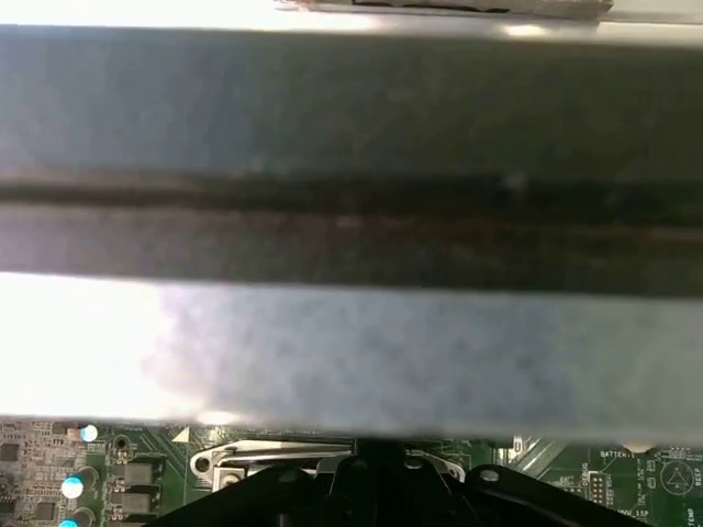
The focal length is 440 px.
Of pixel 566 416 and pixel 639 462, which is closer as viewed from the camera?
pixel 566 416

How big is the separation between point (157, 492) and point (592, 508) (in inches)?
5.77

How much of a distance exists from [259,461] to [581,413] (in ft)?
0.364

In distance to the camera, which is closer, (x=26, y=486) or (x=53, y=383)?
(x=53, y=383)

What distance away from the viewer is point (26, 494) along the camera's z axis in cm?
16.3

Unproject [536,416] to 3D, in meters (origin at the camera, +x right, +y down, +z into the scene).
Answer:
(0.058, 0.046, 0.133)

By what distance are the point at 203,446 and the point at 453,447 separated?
9.4cm

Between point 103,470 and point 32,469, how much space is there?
2.7 centimetres

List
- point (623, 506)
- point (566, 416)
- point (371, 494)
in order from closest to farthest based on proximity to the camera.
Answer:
1. point (371, 494)
2. point (566, 416)
3. point (623, 506)

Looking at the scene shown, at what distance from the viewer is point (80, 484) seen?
15.5cm

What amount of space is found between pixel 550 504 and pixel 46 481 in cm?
17.6

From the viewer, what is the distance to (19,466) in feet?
0.539

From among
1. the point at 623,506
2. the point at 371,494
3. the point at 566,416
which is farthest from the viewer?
the point at 623,506

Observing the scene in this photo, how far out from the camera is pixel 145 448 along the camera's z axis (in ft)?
0.539

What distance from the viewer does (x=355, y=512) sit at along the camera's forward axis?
0.089 metres

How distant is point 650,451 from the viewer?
6.40 inches

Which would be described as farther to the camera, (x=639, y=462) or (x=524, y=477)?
(x=639, y=462)

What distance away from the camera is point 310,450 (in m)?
0.164

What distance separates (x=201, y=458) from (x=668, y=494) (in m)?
0.176

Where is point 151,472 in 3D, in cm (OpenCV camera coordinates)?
(-7.2, 7.4, 15.7)

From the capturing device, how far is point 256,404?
136 millimetres

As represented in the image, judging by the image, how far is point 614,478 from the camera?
162 mm

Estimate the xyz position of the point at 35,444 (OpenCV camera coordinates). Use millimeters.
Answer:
(-120, 67, 165)
